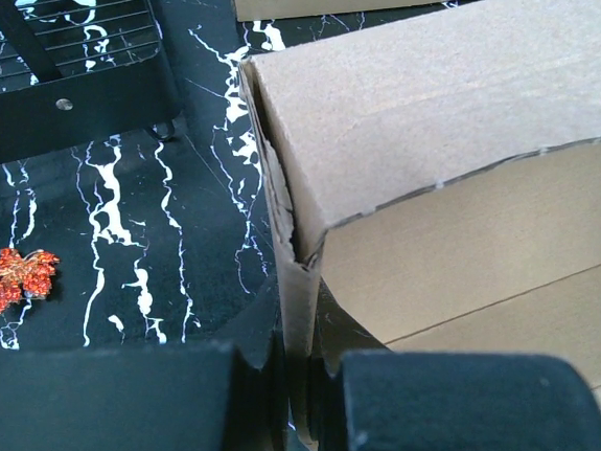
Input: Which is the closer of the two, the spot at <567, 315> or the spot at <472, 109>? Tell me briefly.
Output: Looks like the spot at <472, 109>.
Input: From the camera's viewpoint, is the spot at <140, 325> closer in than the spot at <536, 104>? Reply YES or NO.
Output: NO
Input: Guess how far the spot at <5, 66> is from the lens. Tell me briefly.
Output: The camera is 31.2 cm from the spot at <5, 66>.
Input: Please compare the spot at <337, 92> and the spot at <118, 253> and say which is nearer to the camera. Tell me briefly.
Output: The spot at <337, 92> sits closer.
